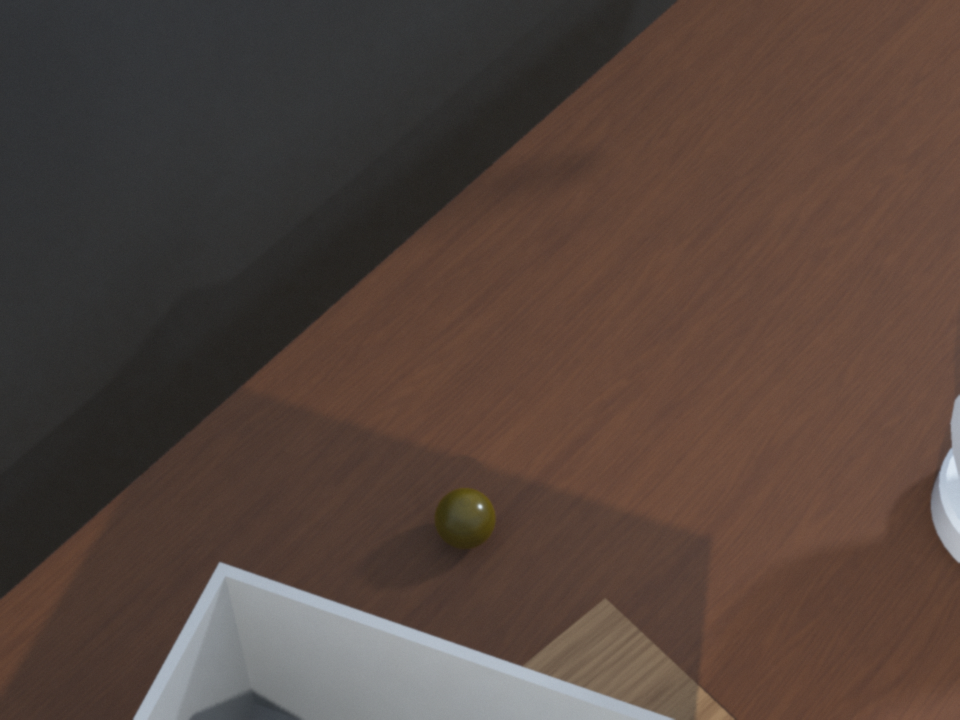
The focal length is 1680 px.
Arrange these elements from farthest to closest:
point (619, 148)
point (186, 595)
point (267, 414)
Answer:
point (619, 148), point (267, 414), point (186, 595)

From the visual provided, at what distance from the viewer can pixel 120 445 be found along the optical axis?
5.021ft

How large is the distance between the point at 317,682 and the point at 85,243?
1.517 ft

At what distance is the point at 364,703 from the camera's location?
104.4cm

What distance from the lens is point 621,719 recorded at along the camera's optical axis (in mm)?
931

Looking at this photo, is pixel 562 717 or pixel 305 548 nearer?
pixel 562 717

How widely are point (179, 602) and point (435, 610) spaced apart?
177 mm

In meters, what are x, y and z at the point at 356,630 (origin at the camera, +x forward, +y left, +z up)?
(0.968, 0.071, -0.156)

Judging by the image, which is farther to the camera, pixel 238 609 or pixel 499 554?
pixel 499 554

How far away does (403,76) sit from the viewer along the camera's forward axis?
1588 millimetres

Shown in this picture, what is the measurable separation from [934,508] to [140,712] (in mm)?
585

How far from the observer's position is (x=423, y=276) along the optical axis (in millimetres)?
1342

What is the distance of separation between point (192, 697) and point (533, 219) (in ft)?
1.793

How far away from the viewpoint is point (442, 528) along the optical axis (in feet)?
3.823

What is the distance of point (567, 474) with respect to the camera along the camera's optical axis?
4.027ft

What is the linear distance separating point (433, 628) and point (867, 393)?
0.382 m

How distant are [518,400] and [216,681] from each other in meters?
0.353

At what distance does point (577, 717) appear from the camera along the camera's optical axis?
94.9 cm

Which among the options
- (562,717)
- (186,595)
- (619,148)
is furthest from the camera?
(619,148)

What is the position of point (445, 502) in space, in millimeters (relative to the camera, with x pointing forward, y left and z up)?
(1168, 24, -99)

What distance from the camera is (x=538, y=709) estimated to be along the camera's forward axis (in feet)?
3.149

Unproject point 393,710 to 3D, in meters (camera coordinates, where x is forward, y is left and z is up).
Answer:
(1.036, 0.053, -0.216)
